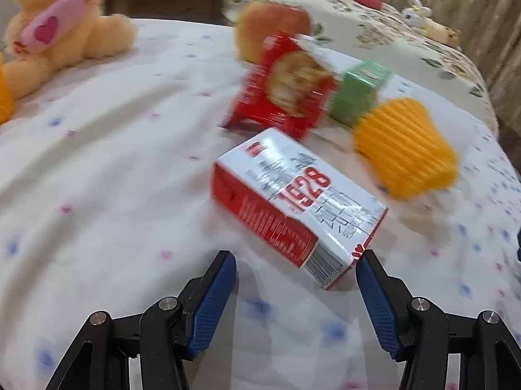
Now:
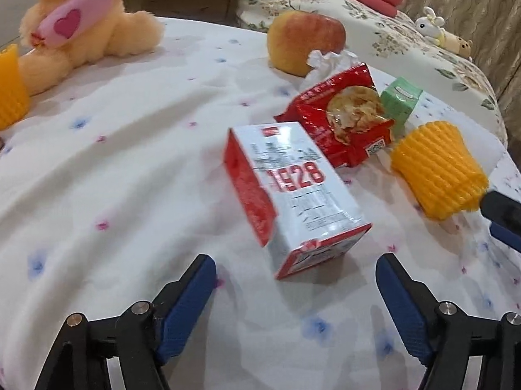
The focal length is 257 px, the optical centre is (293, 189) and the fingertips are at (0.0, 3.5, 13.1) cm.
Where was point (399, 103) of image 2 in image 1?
[361, 84]
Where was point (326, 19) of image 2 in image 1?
[290, 8]
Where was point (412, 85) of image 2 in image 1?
[380, 67]
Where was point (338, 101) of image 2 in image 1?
[276, 76]
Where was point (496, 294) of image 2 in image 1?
[474, 280]
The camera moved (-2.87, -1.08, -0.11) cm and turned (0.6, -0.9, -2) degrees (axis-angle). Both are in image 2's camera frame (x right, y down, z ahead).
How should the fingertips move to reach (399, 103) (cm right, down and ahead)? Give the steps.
Match in image 1: (361, 84)
Lens distortion: too large to triangulate
Depth ~ 20.3 cm
Right of the camera ~ 9.3 cm
Down from the camera ~ -7.6 cm
From the fingertips = (right, down, depth) - fingertips = (9.3, -7.6, 20.3) - (0.0, 3.5, 13.1) = (9.3, -11.1, 7.2) cm
If I closed now, would that point be between the fingertips? no
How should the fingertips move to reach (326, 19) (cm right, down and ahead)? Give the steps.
Match in image 1: (290, 8)
Lens distortion: too large to triangulate
Depth ~ 23.5 cm
Right of the camera ~ 3.6 cm
Down from the camera ~ -18.7 cm
From the fingertips = (right, down, depth) - fingertips = (3.6, -18.7, 23.5) - (0.0, 3.5, 13.1) = (3.6, -22.2, 10.4) cm
If I closed now, would that point be between the fingertips? no
